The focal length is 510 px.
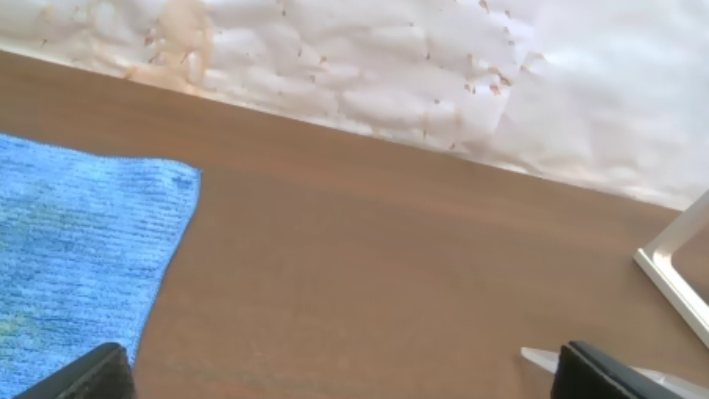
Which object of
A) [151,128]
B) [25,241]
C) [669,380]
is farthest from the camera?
[151,128]

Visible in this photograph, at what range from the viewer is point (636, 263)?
54.6cm

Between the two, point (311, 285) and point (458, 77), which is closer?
point (311, 285)

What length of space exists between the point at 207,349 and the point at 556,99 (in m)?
0.514

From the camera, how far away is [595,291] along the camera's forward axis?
47.7 centimetres

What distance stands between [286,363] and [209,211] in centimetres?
15.5

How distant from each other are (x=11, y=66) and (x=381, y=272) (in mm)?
437

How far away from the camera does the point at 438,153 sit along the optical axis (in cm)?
64.2

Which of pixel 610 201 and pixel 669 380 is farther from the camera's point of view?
pixel 610 201

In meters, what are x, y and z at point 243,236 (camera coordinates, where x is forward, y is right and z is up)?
(0.394, -0.086, -0.029)

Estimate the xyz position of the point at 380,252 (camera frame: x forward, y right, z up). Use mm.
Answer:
(431, 21, -44)

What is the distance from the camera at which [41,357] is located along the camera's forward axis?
25.7 centimetres

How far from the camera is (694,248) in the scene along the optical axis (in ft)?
2.037

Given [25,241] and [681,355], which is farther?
[681,355]

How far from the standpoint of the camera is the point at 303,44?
1.863ft

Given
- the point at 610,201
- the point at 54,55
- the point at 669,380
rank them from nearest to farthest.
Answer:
the point at 669,380 → the point at 54,55 → the point at 610,201

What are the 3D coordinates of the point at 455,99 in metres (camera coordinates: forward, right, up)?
(0.616, 0.121, 0.120)

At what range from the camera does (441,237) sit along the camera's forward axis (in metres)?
0.477

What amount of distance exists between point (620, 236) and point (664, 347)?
0.604 ft

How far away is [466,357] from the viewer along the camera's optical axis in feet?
1.168

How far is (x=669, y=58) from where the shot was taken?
0.619 metres

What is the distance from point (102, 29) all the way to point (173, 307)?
0.373 meters

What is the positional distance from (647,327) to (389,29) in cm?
38.7
